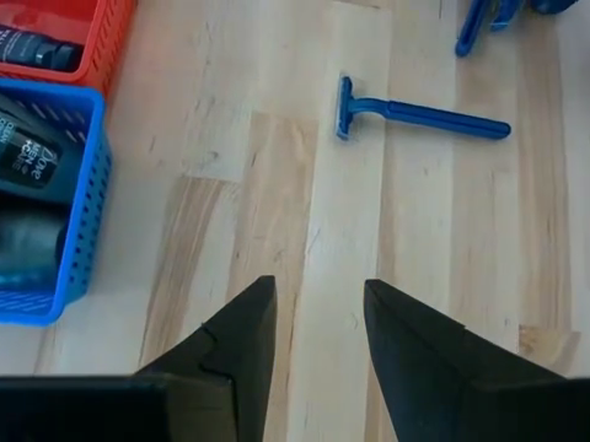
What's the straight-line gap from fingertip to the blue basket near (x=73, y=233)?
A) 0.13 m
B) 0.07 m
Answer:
A
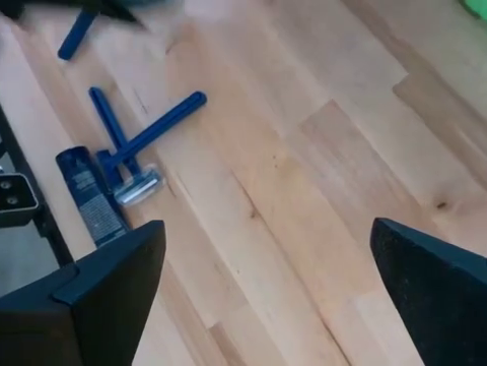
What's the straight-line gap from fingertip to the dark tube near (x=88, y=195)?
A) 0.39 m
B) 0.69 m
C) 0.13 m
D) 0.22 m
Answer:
D
